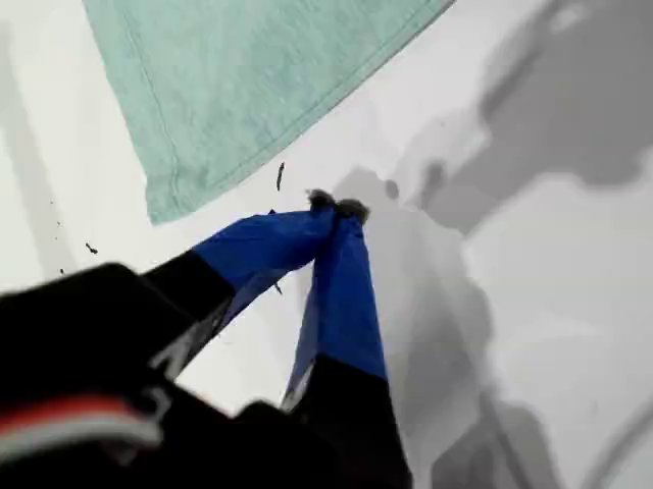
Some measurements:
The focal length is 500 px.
* **Distance (the surface at (62, 151), the surface at (39, 262)) (centimetres):** 7.5
* **true distance the surface at (446, 126) to the surface at (546, 95) (centimetres):** 3.0
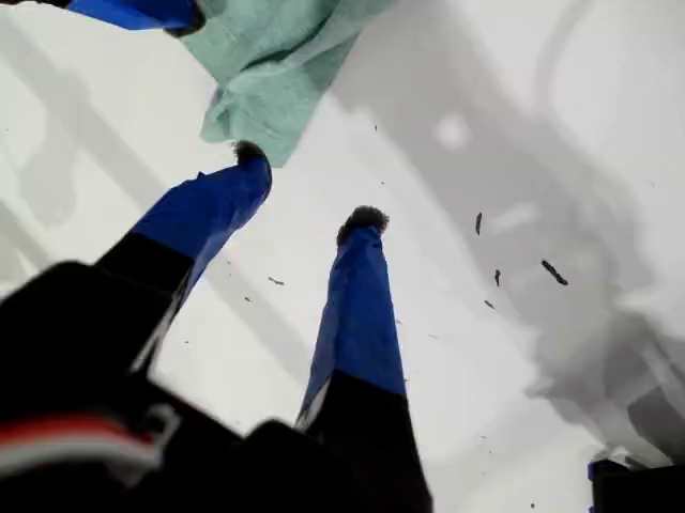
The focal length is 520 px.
* **Distance (the t-shirt near (279, 64), the surface at (669, 286)) (centimetres):** 18.8
* **true distance the surface at (524, 131) to the surface at (241, 306) (centimetres):** 21.0
